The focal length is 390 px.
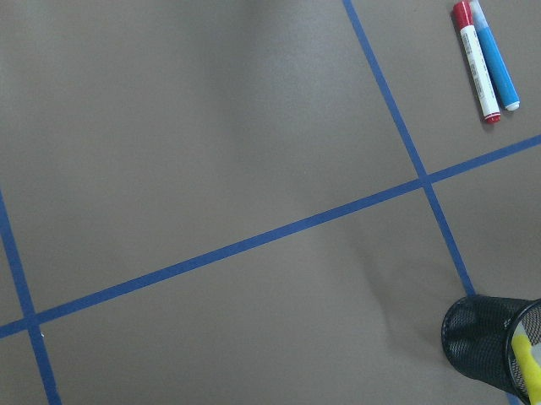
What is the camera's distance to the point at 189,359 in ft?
1.181

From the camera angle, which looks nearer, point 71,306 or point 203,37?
point 71,306

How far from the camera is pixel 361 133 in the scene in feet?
1.364

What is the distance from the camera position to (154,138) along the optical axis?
1.275ft

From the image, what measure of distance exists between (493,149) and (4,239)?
50.3 centimetres

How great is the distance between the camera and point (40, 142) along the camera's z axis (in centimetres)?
37.5

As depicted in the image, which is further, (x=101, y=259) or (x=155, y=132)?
(x=155, y=132)

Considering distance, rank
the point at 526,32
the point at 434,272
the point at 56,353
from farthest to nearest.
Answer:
the point at 526,32
the point at 434,272
the point at 56,353

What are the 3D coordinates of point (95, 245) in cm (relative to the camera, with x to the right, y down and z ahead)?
(-16.4, 3.8, 36.6)

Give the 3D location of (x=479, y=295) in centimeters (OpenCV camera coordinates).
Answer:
(20.8, 9.1, 38.9)

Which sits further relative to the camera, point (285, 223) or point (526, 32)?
point (526, 32)

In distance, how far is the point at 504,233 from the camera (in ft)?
1.368

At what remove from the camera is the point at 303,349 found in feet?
1.224

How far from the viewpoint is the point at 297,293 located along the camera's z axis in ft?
1.250

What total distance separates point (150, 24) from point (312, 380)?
1.286ft

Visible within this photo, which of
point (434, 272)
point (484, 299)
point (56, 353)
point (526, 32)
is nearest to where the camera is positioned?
point (56, 353)

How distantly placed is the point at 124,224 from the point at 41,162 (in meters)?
0.098

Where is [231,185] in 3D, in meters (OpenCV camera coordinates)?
(-0.039, -0.019, 0.390)

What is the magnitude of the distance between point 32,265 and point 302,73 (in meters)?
0.324

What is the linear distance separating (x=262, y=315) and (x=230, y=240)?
0.079 m

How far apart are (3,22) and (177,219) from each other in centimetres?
26.5

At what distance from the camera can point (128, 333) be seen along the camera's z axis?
0.357 m

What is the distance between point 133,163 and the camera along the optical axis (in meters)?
0.383
